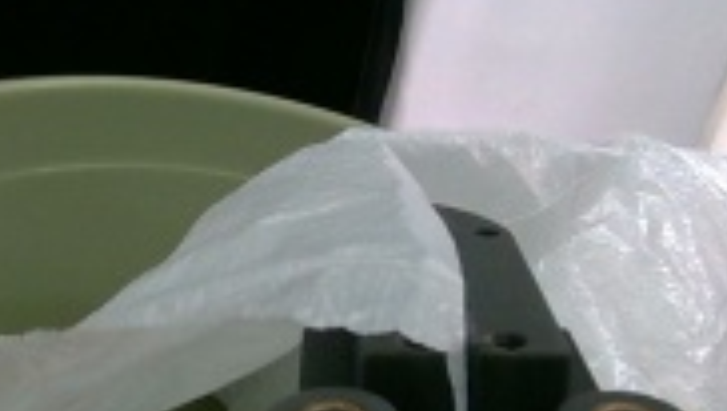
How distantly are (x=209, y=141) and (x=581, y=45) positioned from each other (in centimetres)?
166.3

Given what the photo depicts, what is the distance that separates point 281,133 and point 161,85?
0.149 ft

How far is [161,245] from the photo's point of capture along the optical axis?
0.324 metres

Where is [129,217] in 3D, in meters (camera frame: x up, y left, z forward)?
(-0.005, 0.085, 0.315)

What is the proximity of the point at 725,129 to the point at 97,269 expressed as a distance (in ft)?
6.388

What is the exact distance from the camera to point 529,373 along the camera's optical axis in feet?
0.260

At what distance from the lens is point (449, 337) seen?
85mm

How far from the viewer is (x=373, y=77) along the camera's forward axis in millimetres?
2065

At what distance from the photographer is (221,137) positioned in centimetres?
31.5

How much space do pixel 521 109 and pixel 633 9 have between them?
1.057 feet

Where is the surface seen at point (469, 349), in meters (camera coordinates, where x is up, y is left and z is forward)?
(-0.014, -0.010, 0.081)

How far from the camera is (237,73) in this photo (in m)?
1.770

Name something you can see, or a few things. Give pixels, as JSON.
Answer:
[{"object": "bag", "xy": [345, 249]}]

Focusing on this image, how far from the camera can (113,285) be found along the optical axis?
0.321 meters

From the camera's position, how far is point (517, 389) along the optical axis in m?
0.079
